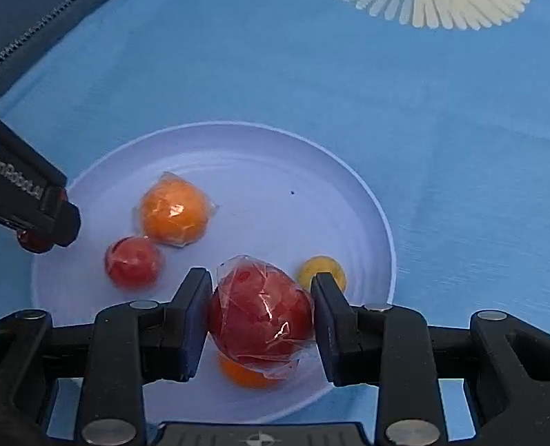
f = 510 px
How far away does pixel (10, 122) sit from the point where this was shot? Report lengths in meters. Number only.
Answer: 0.357
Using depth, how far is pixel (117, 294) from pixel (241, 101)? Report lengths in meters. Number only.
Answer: 0.183
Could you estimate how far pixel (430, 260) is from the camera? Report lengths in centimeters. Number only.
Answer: 29.9
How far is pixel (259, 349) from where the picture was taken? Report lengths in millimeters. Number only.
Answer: 125
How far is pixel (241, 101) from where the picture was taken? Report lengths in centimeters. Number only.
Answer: 38.9
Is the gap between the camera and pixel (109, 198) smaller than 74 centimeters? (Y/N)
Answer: Y
